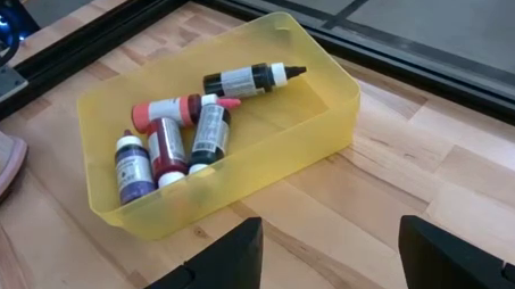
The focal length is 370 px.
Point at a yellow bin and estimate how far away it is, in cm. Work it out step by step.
Pixel: (301, 131)
Edges: (88, 182), (334, 60)
Apparent size = √((334 - 88)² + (182 - 60)²) = 275 px
Real size ≈ 25.9 cm
Depth = focal length · real size / apparent size = 370 · 25.9 / 275 = 34.8 cm
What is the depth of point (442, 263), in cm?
8.1
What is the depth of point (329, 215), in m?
0.341
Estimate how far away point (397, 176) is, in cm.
35.5
